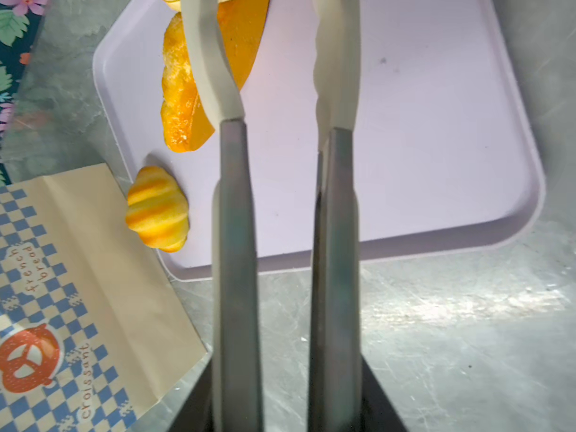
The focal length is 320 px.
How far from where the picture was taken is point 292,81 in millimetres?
230

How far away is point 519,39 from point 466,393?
21.8cm

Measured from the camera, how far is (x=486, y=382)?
228mm

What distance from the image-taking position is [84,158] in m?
0.47

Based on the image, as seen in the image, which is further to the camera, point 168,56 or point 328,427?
point 168,56

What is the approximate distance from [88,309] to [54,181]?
0.15m

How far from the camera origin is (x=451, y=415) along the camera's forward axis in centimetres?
25.2

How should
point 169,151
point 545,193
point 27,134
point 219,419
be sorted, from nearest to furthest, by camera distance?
point 219,419 < point 545,193 < point 169,151 < point 27,134

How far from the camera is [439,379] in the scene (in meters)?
0.25

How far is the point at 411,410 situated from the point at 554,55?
0.825 feet

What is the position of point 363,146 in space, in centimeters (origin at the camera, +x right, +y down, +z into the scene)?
(5.2, -4.6, 21.7)

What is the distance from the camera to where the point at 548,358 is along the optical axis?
20.0cm

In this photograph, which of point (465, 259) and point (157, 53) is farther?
point (157, 53)

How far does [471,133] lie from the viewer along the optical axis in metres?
0.18

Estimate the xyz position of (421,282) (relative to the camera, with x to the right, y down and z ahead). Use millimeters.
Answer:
(93, 43, 230)

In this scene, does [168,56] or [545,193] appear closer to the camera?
[545,193]

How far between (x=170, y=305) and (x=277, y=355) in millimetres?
161

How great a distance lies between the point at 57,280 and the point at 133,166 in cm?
13.8

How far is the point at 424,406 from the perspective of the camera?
263 mm

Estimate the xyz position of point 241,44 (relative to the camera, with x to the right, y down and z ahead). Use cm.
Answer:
(-3.2, -11.3, 21.1)

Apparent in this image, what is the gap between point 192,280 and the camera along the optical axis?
1.235 ft

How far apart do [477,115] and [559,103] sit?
0.04m

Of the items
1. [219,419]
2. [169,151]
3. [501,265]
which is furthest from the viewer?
[169,151]
